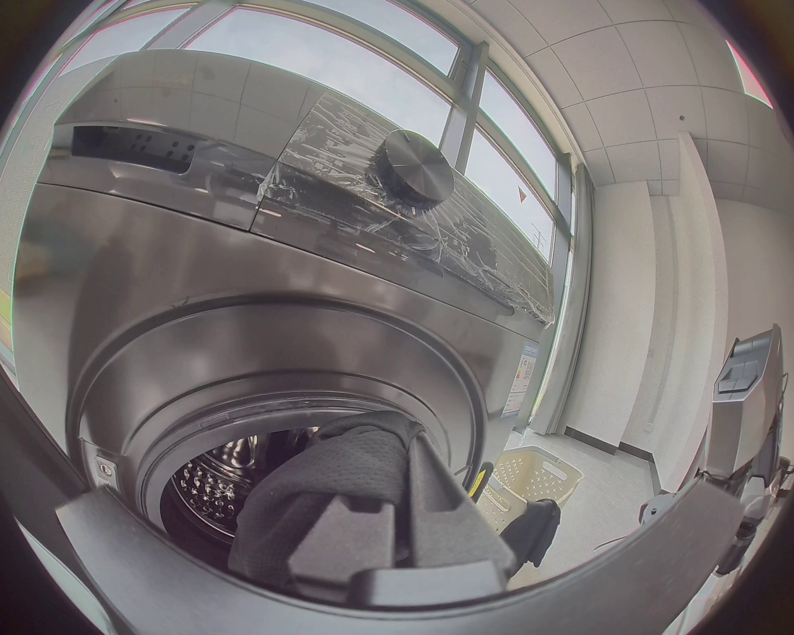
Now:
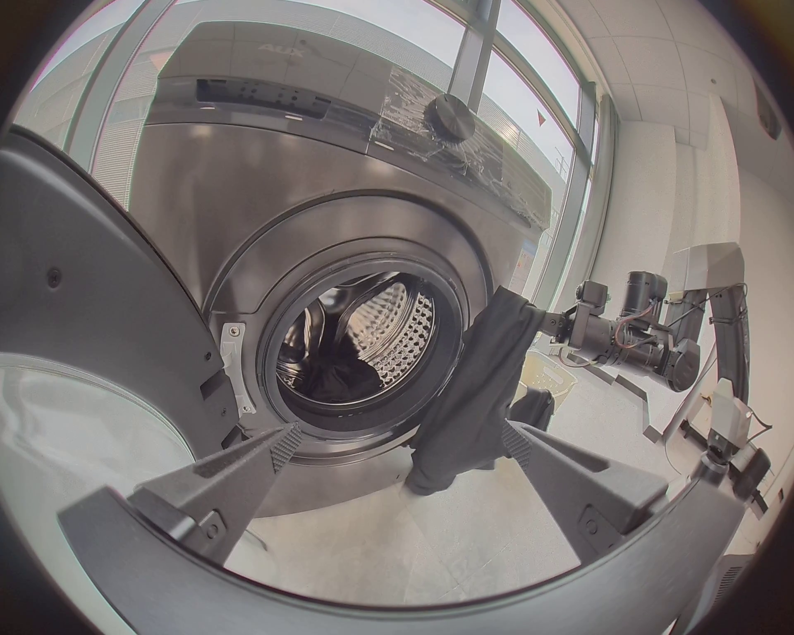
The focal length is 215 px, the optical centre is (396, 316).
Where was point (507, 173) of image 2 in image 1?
[502, 256]
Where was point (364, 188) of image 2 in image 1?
[246, 292]
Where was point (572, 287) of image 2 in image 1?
[564, 360]
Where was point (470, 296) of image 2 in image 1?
[453, 436]
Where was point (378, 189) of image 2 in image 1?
[273, 293]
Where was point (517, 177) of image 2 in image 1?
[515, 259]
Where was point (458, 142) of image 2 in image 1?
[427, 207]
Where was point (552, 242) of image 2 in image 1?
hidden
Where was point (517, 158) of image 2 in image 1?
[514, 233]
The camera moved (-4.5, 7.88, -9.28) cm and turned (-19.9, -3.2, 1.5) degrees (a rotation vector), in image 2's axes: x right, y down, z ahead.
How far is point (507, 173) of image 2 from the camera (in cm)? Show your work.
Match in image 1: (502, 256)
Lens distortion: too large to triangulate
Estimated depth ≈ 25.1 cm
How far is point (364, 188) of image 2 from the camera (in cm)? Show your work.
Match in image 1: (246, 292)
Lens distortion: too large to triangulate
Estimated depth ≈ 18.8 cm
